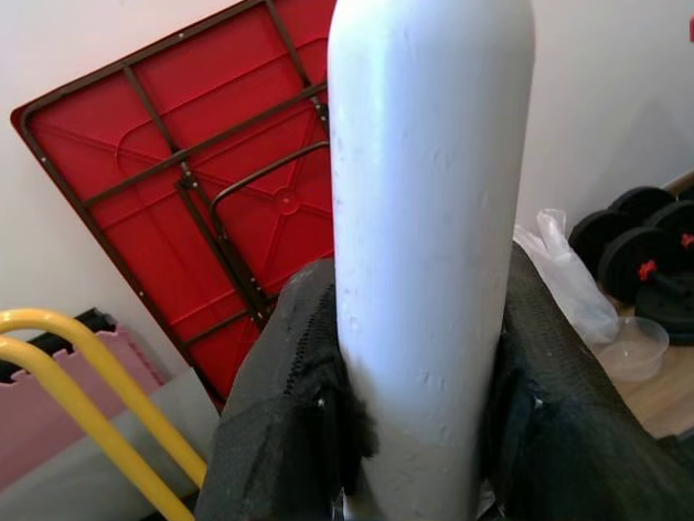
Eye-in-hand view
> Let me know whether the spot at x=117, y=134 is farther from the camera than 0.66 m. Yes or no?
Yes.
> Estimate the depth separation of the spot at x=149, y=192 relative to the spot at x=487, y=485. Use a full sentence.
How much farther the spot at x=149, y=192 is than the spot at x=487, y=485 from the camera: 0.939 m.
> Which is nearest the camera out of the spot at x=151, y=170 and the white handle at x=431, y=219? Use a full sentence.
Comparing how far the spot at x=151, y=170 and the white handle at x=431, y=219 are from the camera, the nearer is the white handle at x=431, y=219.
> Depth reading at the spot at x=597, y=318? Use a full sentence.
The camera is separated from the spot at x=597, y=318 by 1.035 m.
